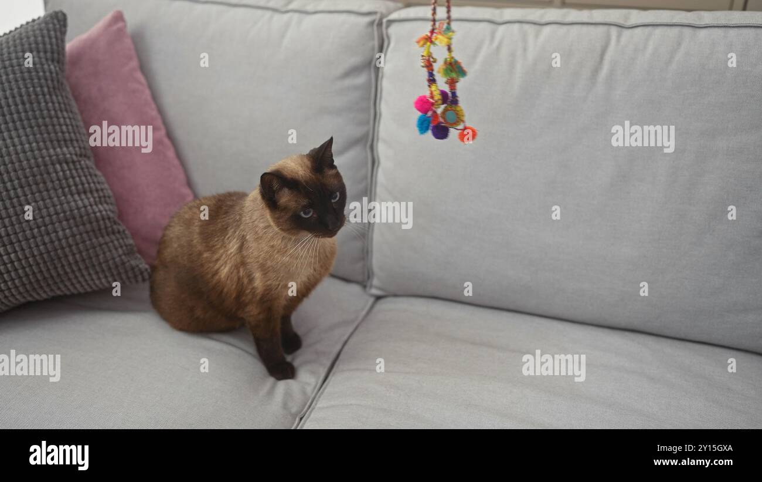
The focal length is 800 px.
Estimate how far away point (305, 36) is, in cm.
121.4
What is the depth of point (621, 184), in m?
1.11
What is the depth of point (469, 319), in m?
1.21
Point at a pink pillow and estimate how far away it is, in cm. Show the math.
Location: (128, 150)
Endpoints: (94, 28), (155, 257)
Size in pixels = √((155 - 94)² + (257 - 28)²) = 237 px
Physical size ≈ 36.3 cm
Depth = focal length · physical size / size in pixels = 800 · 36.3 / 237 = 122.5 cm
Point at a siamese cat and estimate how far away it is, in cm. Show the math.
Location: (254, 254)
Endpoints: (183, 329), (336, 167)
Size in pixels = √((336 - 183)² + (329 - 167)²) = 223 px
Physical size ≈ 30.4 cm
Depth = focal length · physical size / size in pixels = 800 · 30.4 / 223 = 109.1 cm
